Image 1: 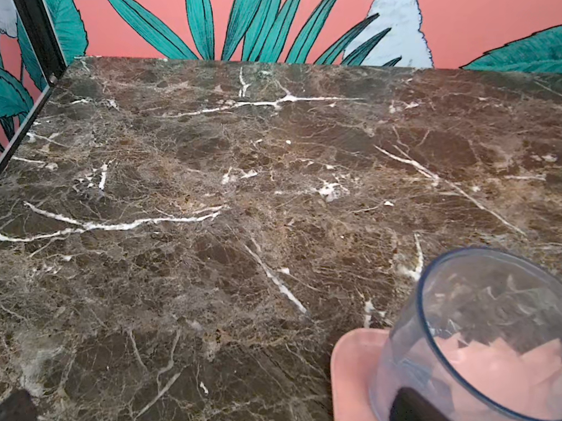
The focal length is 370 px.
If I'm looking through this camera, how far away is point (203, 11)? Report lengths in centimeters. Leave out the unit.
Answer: 53.4
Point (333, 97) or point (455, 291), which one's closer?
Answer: point (455, 291)
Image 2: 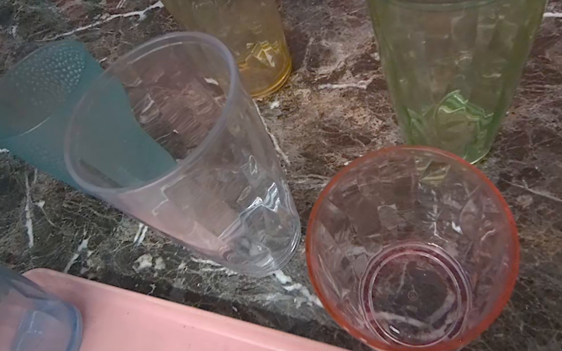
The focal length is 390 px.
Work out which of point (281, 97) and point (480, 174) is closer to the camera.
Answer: point (480, 174)
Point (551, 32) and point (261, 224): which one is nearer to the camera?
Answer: point (261, 224)
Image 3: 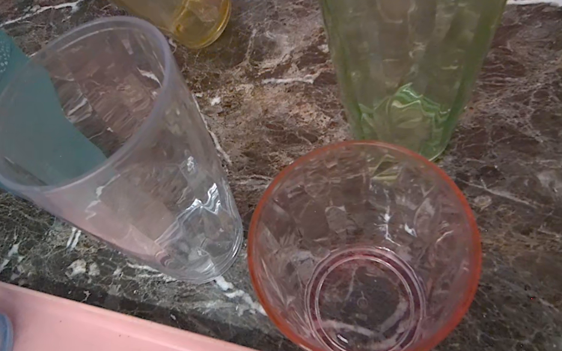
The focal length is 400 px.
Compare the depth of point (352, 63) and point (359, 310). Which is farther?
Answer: point (359, 310)
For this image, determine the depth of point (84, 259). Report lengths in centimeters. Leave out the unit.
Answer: 28.3
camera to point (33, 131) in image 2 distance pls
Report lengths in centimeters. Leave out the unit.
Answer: 23.9
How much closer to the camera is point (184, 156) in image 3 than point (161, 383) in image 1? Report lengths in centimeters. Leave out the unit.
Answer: 13.1
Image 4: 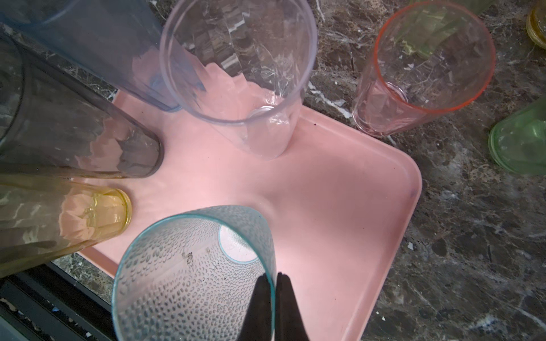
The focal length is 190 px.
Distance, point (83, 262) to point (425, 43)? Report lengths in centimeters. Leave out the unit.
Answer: 44.4
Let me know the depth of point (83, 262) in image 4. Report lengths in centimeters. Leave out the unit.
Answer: 24.6
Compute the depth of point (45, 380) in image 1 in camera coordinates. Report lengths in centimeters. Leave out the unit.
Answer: 28.6
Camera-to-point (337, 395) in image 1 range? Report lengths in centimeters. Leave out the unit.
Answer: 30.7
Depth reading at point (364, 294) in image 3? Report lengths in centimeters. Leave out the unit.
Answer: 23.1
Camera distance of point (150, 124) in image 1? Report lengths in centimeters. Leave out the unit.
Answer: 47.9
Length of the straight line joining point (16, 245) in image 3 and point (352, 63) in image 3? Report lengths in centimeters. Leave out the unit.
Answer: 28.7
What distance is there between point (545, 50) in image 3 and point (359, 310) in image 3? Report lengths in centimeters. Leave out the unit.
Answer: 20.5
